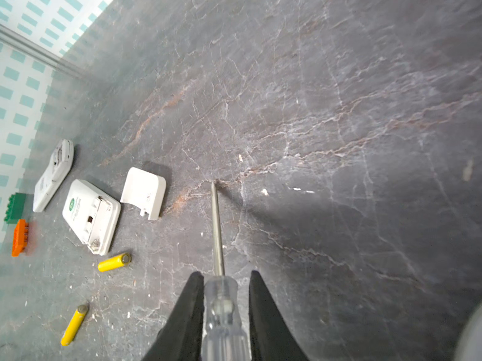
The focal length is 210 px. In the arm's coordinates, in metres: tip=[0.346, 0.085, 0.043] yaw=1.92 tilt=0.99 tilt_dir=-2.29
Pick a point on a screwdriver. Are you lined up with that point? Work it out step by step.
Screwdriver: at (226, 338)
Spot straight below the gripper: (223, 287)
Error right in the image ≈ 0.011 m
Error up in the image ≈ -0.014 m
Image right, in the arm's axes = (cos(yaw), sin(yaw)) = (cos(1.92), sin(1.92)) = (-0.342, 0.940)
Image up, in the arm's axes = (-sin(yaw), cos(yaw)) = (-0.940, -0.342)
Move = error right × image right + error up × image up = 0.011 × (-0.342, 0.940) + (-0.014) × (-0.940, -0.342) = (0.009, 0.015) m
New position = tip + move = (0.346, 0.085) + (0.009, 0.015) = (0.355, 0.100) m
Distance to move = √(0.009² + 0.015²) = 0.017 m
Lined up (within 0.02 m)? 0.017 < 0.02, so yes
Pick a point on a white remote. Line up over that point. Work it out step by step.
White remote: at (56, 172)
Spot straight below the gripper: (223, 287)
Error right in the image ≈ -0.353 m
Error up in the image ≈ 0.129 m
Image right, in the arm's axes = (cos(yaw), sin(yaw)) = (cos(1.92), sin(1.92)) = (-0.342, 0.940)
Image up, in the arm's axes = (-sin(yaw), cos(yaw)) = (-0.940, -0.342)
Move = error right × image right + error up × image up = -0.353 × (-0.342, 0.940) + 0.129 × (-0.940, -0.342) = (-0.001, -0.376) m
New position = tip + move = (0.346, 0.085) + (-0.001, -0.376) = (0.345, -0.291) m
Distance to move = √((-0.001)² + (-0.376)²) = 0.376 m
Lined up before moving (within 0.02 m)? 0.376 ≥ 0.02, so no
